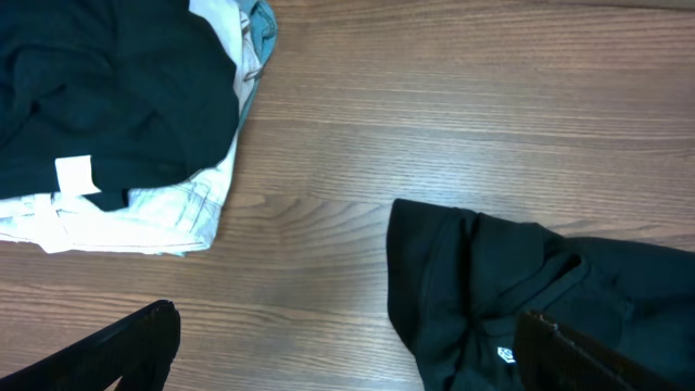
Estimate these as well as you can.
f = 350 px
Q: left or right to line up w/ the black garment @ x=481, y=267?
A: Right
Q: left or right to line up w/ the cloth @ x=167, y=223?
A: Left
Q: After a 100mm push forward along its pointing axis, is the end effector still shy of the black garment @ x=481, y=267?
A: Yes
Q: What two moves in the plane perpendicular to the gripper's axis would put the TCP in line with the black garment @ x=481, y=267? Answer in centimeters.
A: Right: 13.0cm; down: 14.1cm
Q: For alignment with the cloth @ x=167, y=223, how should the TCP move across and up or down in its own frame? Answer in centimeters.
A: Left: 15.9cm; down: 8.6cm
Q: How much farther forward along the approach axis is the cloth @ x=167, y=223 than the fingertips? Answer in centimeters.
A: 19.7cm
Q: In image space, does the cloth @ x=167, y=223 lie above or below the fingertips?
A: Above
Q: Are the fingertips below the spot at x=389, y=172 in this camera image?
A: Yes
